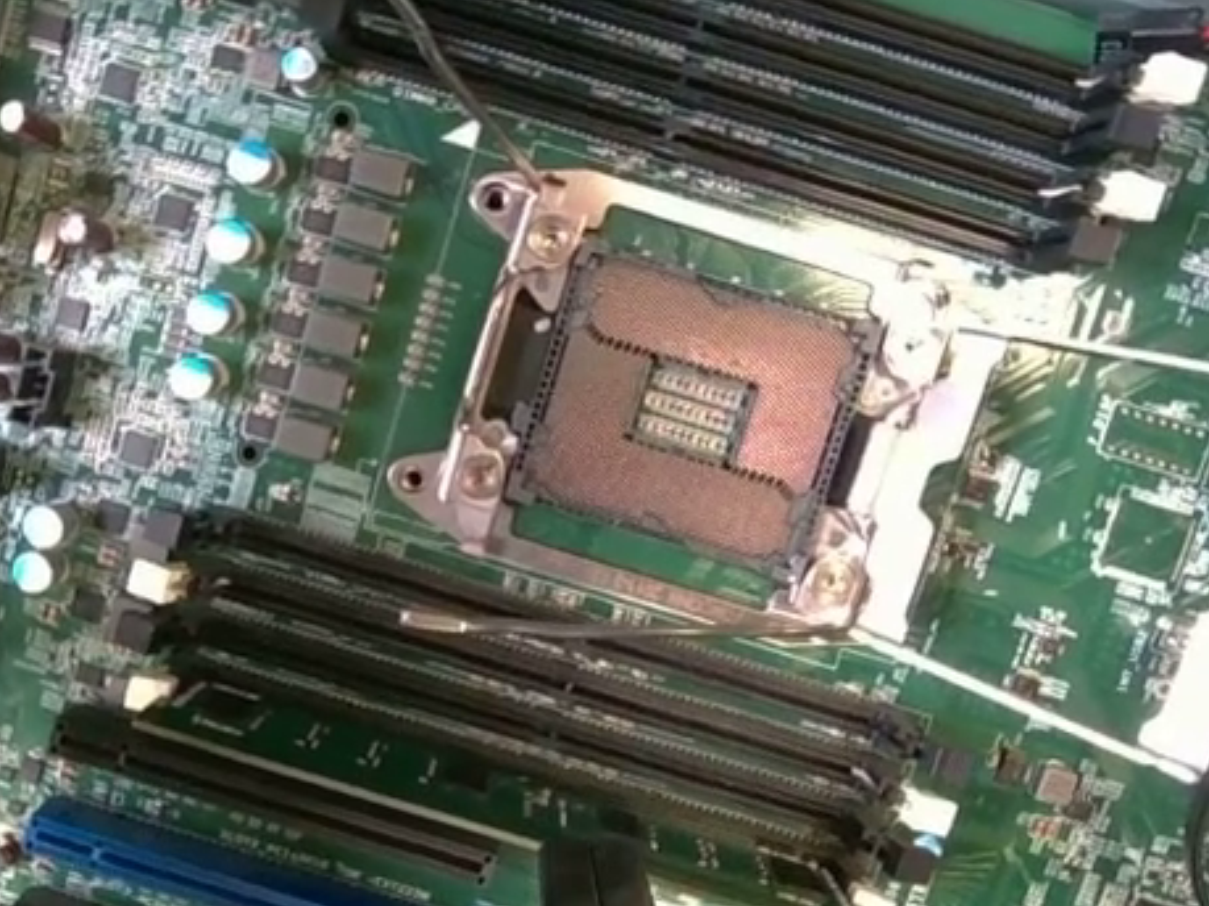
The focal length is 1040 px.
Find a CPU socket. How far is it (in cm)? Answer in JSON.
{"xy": [757, 430], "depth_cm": 19.9}
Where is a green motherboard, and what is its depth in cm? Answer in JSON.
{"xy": [1102, 514], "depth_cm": 19.9}
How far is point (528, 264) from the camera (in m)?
0.19
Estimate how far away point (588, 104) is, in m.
0.19
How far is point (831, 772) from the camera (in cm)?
20.2
